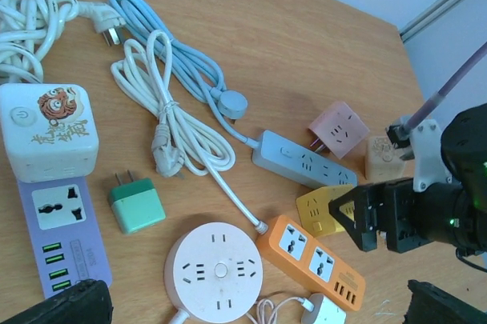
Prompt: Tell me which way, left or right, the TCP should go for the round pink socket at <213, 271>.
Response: Left.

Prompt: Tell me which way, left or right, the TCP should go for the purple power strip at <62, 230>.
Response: Left.

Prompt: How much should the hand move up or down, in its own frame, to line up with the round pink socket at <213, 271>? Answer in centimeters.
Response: 14cm down.

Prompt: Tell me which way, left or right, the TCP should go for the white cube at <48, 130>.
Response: Left.

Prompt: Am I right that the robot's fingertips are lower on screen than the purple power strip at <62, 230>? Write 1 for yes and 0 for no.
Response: 1.

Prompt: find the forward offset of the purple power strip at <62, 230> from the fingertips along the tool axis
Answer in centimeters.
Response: 14cm.

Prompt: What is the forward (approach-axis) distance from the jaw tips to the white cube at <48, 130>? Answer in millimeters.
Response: 138mm.

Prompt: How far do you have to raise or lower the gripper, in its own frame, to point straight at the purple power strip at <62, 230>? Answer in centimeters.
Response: 7cm down.

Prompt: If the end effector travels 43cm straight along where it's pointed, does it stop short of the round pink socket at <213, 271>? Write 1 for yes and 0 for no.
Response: 0

